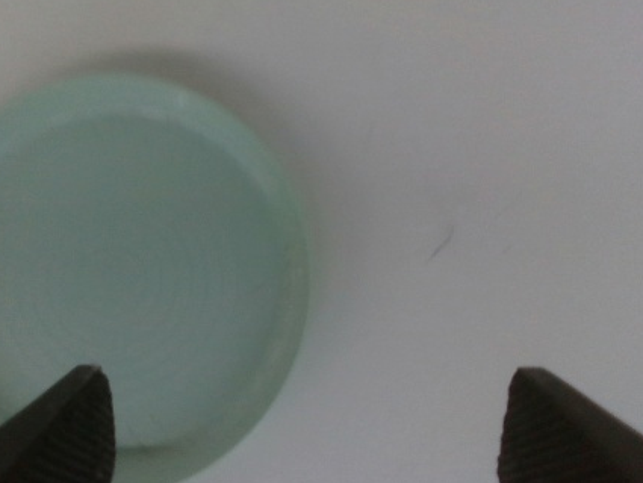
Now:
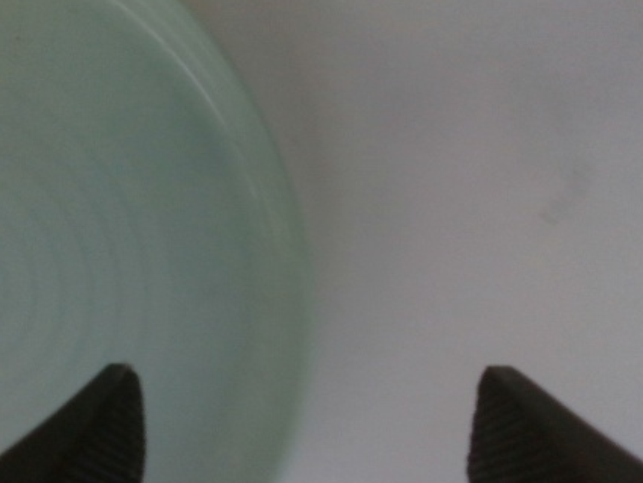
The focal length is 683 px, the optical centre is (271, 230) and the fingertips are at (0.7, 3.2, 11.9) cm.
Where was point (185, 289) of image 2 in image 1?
[243, 284]
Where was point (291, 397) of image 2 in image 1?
[298, 350]
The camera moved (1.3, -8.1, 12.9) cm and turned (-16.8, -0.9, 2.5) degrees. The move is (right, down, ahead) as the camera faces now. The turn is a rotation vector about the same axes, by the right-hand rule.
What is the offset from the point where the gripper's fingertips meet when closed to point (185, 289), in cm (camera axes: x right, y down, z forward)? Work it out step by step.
Match in image 1: (243, 284)
Lens distortion: small
Without the rotation = (243, 284) rotated by (16.8, 0.9, -2.5) degrees = (251, 82)
Disparity in y = 82 - 289 = -207 px
Pixels from centre = 82 - 230 = -148 px
Depth = (focal length · move down - pixels from centre · move ahead) / disparity = (683 · (-8.1) - (-148) · 12.9) / (-207) = (-5532.3 - (-1909.2)) / (-207) = -3623.1 / (-207) = 17.5 cm
Right of the camera = (x - centre x) · depth / focal length = (185 - 271) · 17.5 / 683 = -2.2 cm
Down from the camera = (y - centre y) · depth / focal length = (289 - 230) · 17.5 / 683 = 1.5 cm
Offset = (right, down, depth) - fingertips = (-2.2, 1.5, 17.5) - (0.7, 3.2, 11.9) = (-2.9, -1.7, 5.6) cm
Is that point where the fingertips would close? no
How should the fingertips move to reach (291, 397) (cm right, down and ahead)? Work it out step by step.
Match in image 1: (298, 350)
Lens distortion: small
Without the rotation = (298, 350) rotated by (16.8, 0.9, -2.5) degrees = (309, 147)
Disparity in y = 147 - 397 = -250 px
Pixels from centre = 147 - 230 = -83 px
Depth = (focal length · move down - pixels from centre · move ahead) / disparity = (683 · (-8.1) - (-83) · 12.9) / (-250) = (-5532.3 - (-1070.7)) / (-250) = -4461.6 / (-250) = 17.8 cm
Right of the camera = (x - centre x) · depth / focal length = (291 - 271) · 17.8 / 683 = 0.5 cm
Down from the camera = (y - centre y) · depth / focal length = (397 - 230) · 17.8 / 683 = 4.4 cm
Offset = (right, down, depth) - fingertips = (0.5, 4.4, 17.8) - (0.7, 3.2, 11.9) = (-0.2, 1.2, 5.9) cm
Is that point where the fingertips would close? no
